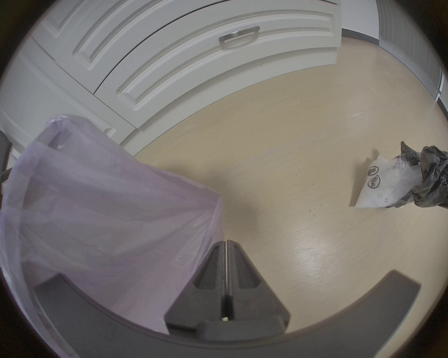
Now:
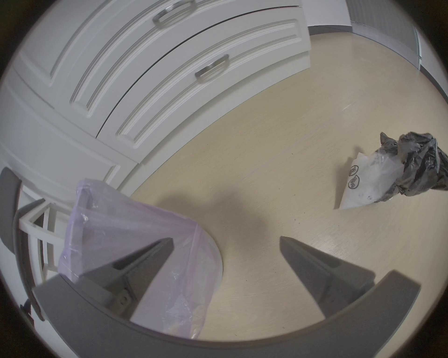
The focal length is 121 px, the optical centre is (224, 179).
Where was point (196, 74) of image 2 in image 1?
[220, 38]
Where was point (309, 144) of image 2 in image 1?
[330, 135]
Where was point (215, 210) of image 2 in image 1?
[220, 189]
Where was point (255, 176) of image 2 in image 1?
[271, 157]
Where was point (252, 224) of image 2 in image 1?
[262, 209]
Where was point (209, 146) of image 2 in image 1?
[219, 119]
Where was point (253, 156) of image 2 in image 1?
[270, 135]
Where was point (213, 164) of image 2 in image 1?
[223, 138]
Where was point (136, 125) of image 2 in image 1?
[141, 83]
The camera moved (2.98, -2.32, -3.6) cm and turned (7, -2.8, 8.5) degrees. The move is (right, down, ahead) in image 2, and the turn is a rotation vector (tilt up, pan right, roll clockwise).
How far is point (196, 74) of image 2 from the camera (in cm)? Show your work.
Same point in image 1: (220, 38)
Lens distortion: too large to triangulate
Depth by eye ≈ 26.0 cm
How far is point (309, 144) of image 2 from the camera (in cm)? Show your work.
Same point in image 1: (330, 135)
Lens distortion: too large to triangulate
Depth by eye ≈ 23.2 cm
